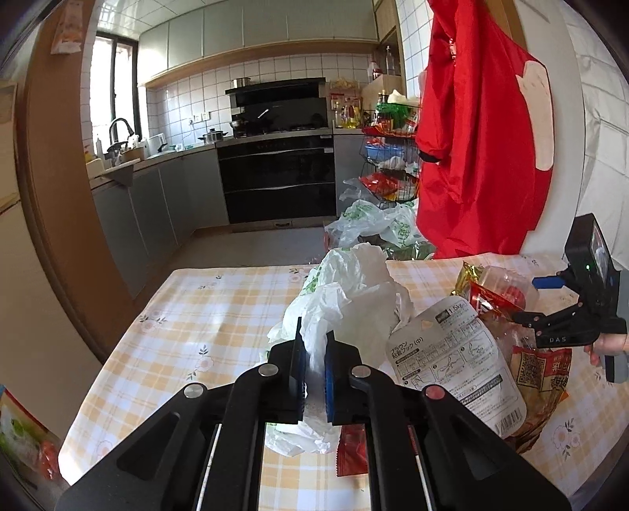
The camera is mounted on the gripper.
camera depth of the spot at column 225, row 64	1.63 meters
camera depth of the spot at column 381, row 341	0.13 meters
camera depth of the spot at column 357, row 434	0.21 meters
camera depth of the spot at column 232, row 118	1.79 meters
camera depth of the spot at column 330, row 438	0.10 meters
